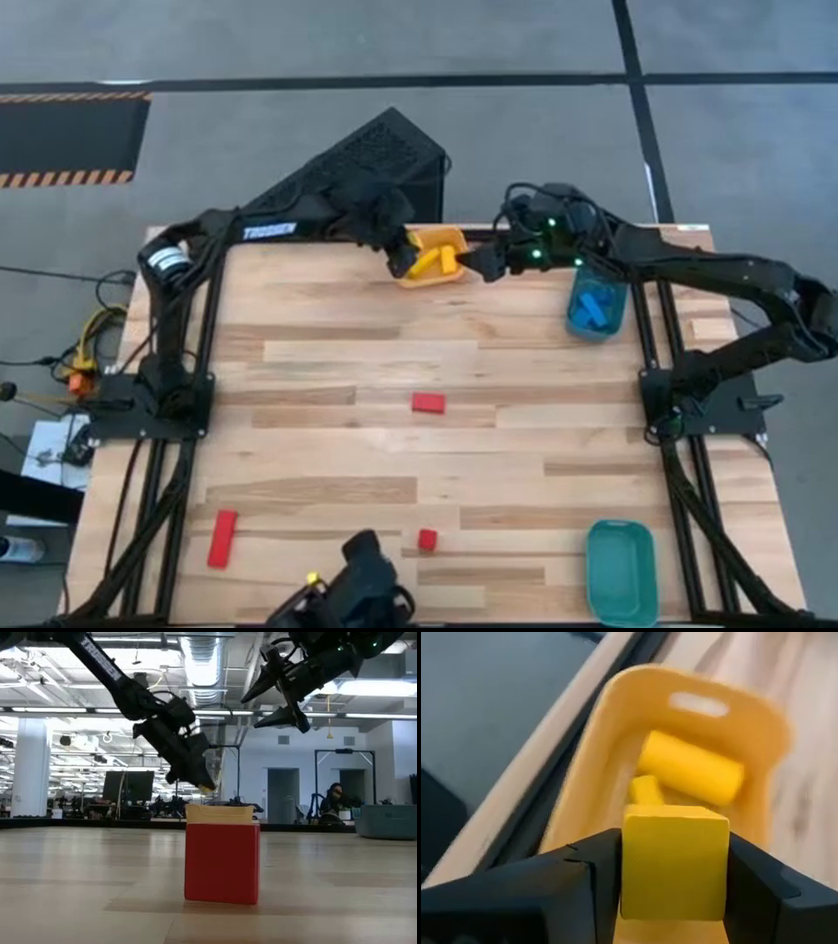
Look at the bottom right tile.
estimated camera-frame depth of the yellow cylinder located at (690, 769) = 177 mm
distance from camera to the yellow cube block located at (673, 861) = 83 mm
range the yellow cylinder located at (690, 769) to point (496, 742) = 1072 mm
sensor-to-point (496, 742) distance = 1106 mm
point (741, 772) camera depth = 177 mm
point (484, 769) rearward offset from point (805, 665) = 797 mm
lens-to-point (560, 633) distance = 1343 mm
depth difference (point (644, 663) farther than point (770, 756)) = 60 mm
